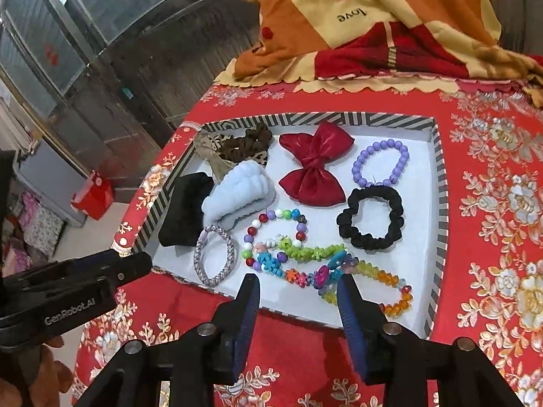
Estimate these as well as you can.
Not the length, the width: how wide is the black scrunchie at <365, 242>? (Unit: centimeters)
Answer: 6.2 centimeters.
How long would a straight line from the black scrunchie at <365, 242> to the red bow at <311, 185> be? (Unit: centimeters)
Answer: 8.3 centimeters.
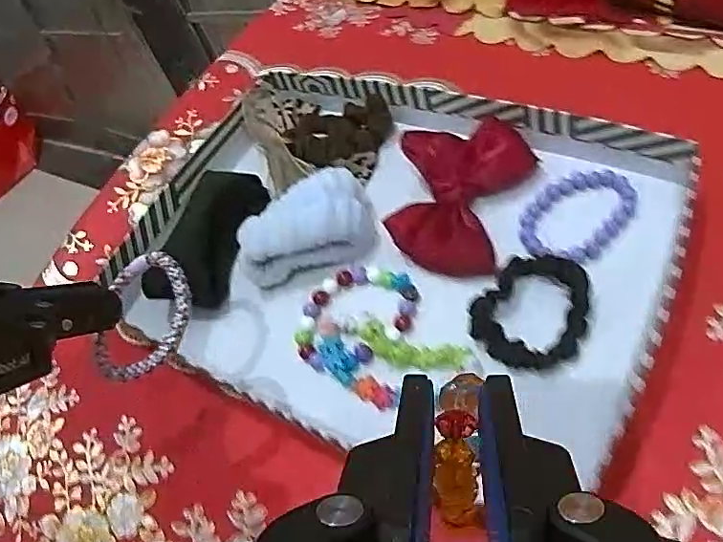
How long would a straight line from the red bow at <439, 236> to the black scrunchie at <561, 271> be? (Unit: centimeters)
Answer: 7.4 centimeters.
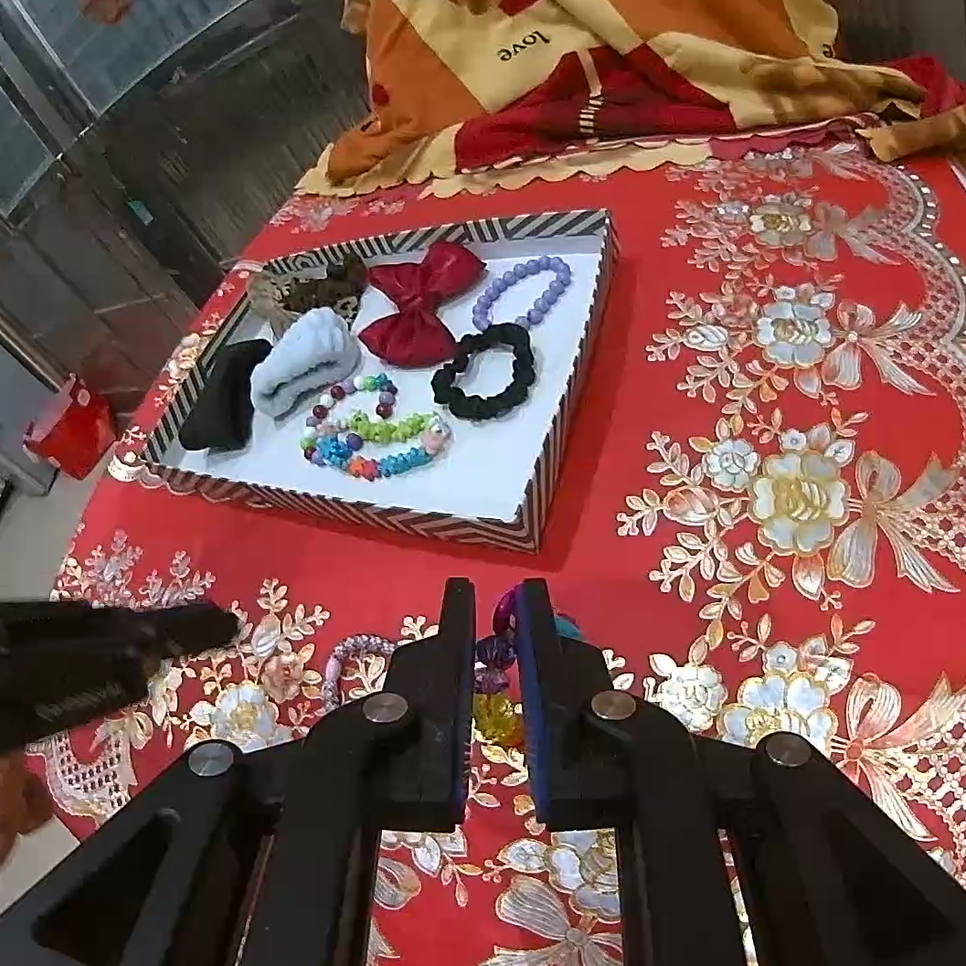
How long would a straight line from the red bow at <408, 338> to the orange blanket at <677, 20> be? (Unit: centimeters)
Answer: 41.8 centimeters.
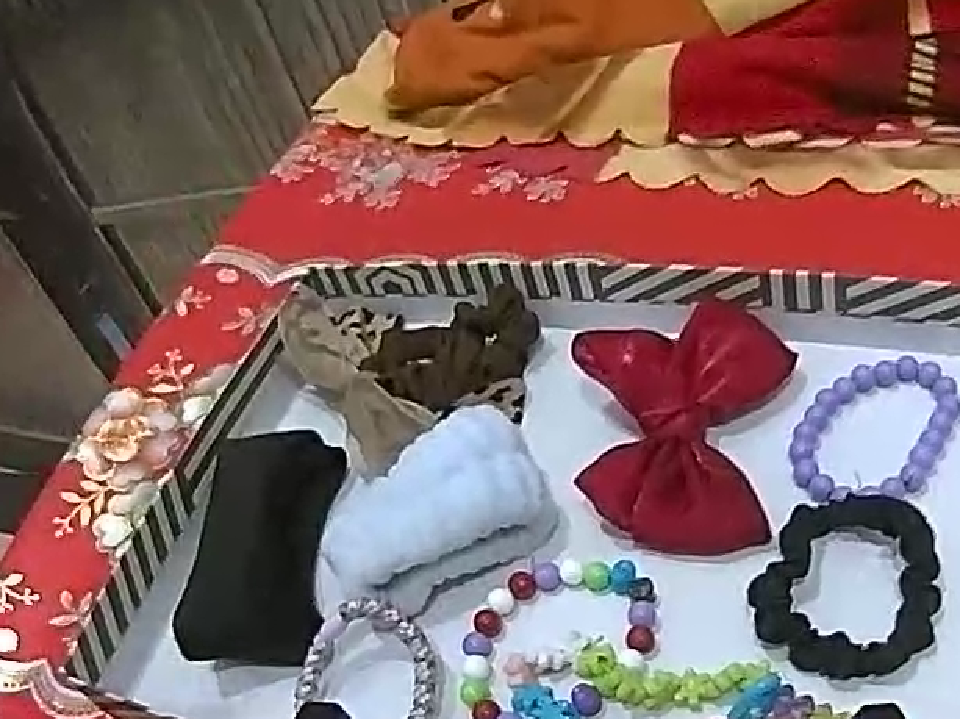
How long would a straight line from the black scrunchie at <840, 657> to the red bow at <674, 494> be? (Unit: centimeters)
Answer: 8.4 centimeters.
